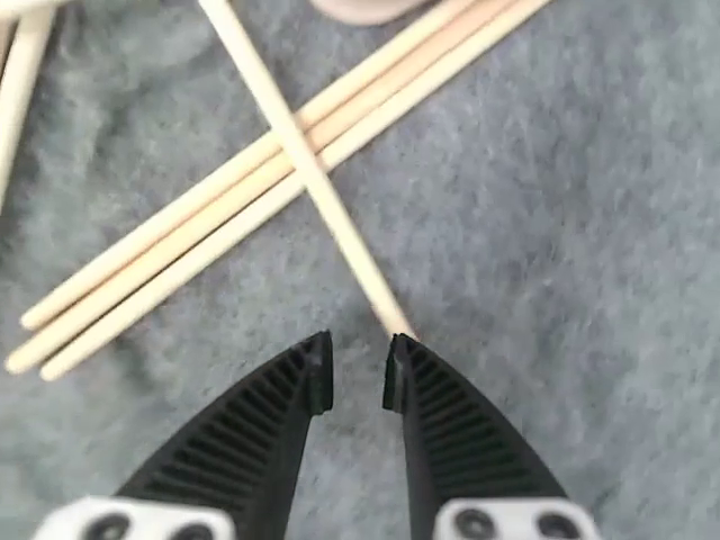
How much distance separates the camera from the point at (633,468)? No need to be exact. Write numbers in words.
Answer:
one hundred seventy-four millimetres
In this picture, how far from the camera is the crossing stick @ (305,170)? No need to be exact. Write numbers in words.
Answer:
one hundred thirty-three millimetres
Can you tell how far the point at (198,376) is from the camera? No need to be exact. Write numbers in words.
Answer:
one hundred thirty-seven millimetres
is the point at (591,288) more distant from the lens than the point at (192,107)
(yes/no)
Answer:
yes
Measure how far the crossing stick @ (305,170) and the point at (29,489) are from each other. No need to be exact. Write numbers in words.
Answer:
one hundred nine millimetres
